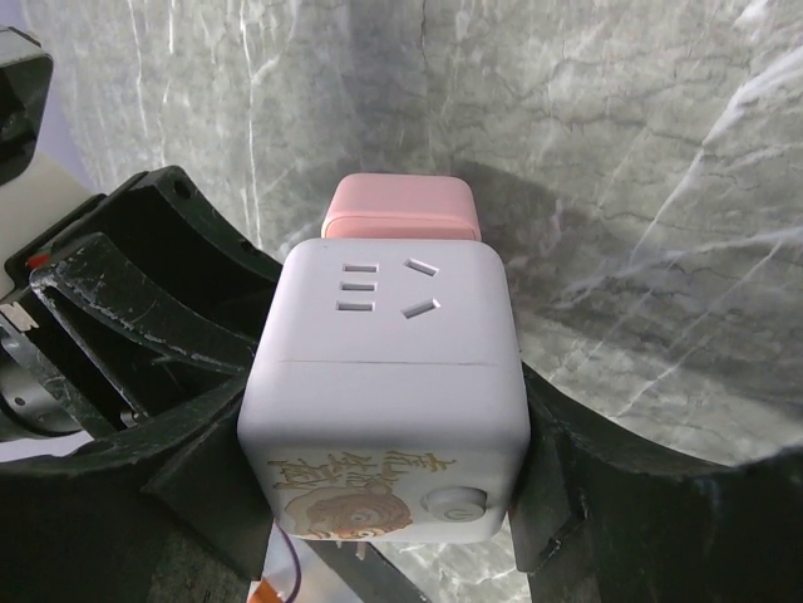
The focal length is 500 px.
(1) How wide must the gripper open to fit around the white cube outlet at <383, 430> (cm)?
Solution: 5.4 centimeters
